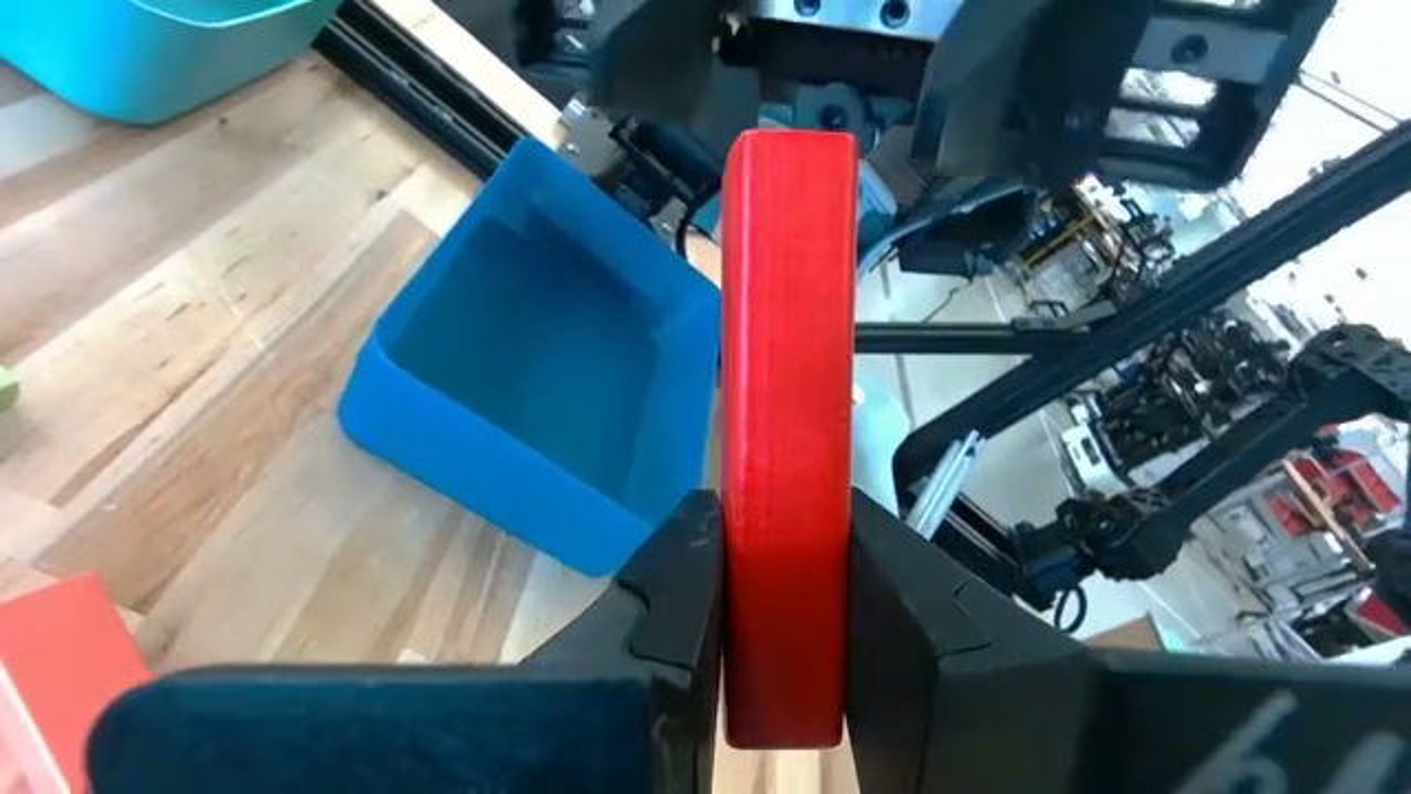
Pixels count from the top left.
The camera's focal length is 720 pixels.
If the orange block at x=71, y=660 were stacked directly on top of the red bar block at x=790, y=168, which way would the orange block at x=71, y=660 have to shift sideways in the image: left or right?

right

Which way would a fan aimed from the orange block at x=71, y=660 at the red bar block at x=790, y=168 push the air, right or left as seen by the camera?

right

Pushing it toward the image centre, which direction does the teal bin at x=135, y=58 go: left or right?

right

